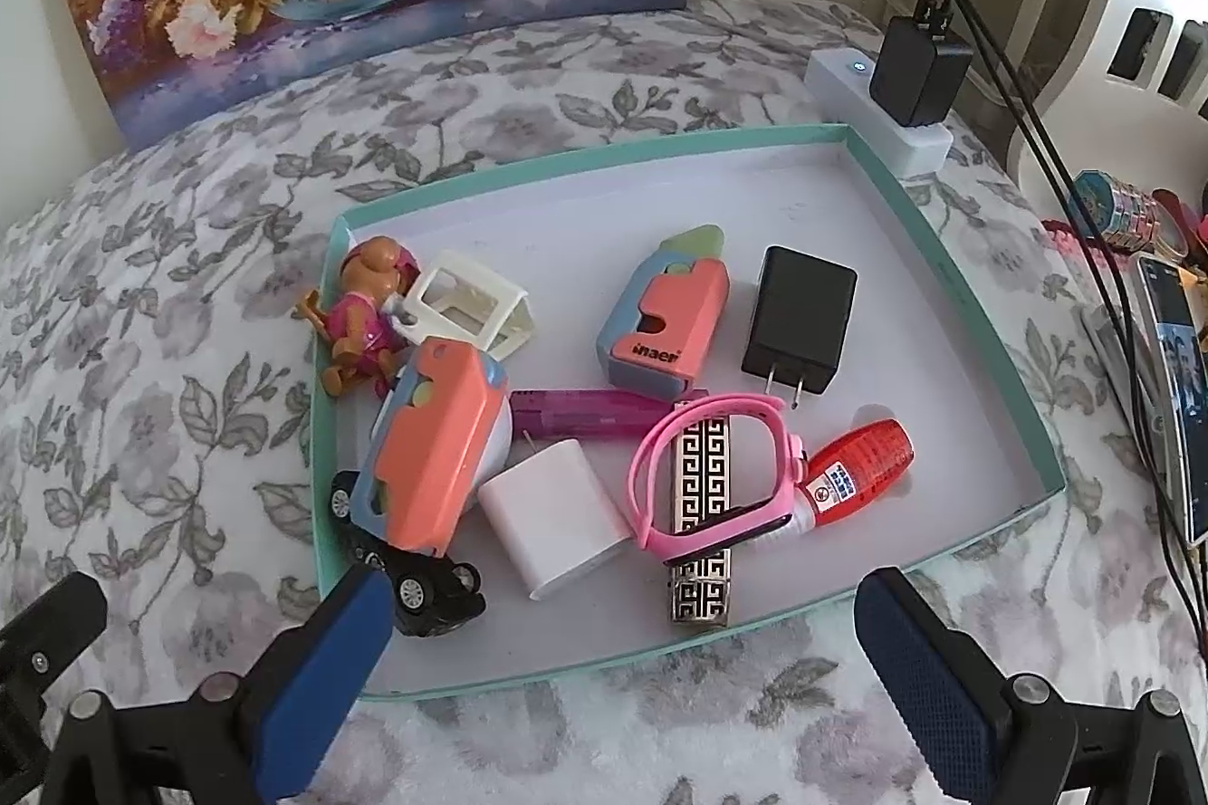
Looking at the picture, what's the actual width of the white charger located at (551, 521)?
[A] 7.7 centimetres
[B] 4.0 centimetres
[B]
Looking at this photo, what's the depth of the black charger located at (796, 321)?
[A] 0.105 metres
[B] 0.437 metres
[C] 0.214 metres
[C]
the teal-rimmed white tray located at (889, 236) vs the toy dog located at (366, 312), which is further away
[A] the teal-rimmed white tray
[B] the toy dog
[A]
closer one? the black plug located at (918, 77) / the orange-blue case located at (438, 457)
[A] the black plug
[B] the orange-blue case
[B]
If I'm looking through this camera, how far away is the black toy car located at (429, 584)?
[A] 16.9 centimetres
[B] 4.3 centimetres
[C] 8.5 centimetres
[A]
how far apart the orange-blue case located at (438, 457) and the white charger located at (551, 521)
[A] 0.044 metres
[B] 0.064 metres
[A]
